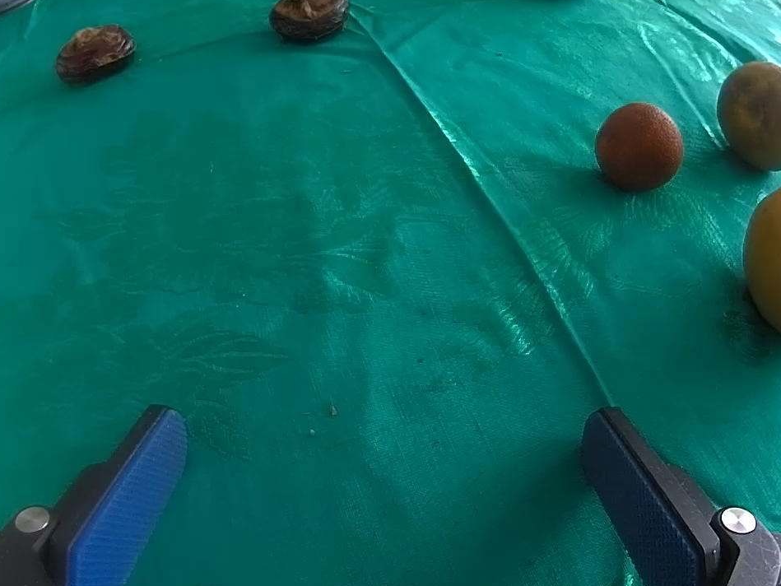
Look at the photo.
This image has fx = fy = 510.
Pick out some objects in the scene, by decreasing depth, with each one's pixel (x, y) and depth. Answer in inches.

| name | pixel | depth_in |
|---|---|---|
| dried brown mushroom | [91, 54] | 8.4 |
| small orange fruit | [639, 146] | 5.9 |

